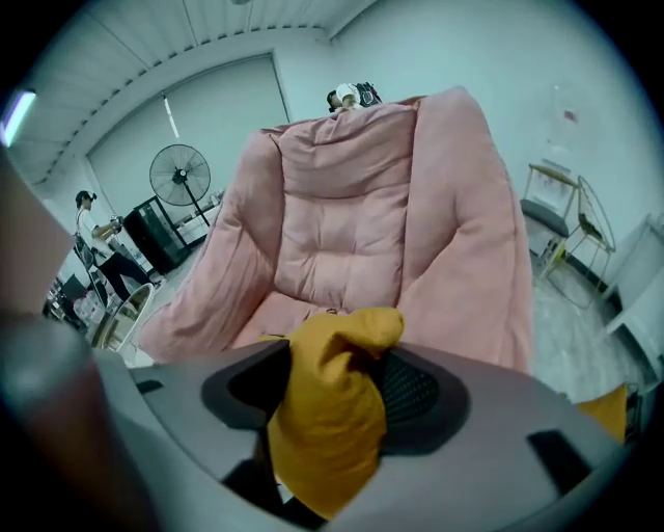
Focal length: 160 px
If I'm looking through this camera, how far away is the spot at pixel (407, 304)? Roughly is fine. About 10 inches.
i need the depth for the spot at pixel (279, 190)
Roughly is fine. About 17 inches.
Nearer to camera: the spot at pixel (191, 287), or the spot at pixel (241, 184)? The spot at pixel (191, 287).
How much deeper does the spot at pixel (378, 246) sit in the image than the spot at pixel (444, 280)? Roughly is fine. About 6 inches.
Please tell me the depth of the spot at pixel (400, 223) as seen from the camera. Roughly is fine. About 12 inches.
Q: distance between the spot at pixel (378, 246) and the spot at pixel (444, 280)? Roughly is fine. About 7 inches.
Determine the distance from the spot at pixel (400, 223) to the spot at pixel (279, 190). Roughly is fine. About 14 inches.
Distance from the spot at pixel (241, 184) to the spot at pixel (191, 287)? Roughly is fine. About 12 inches.
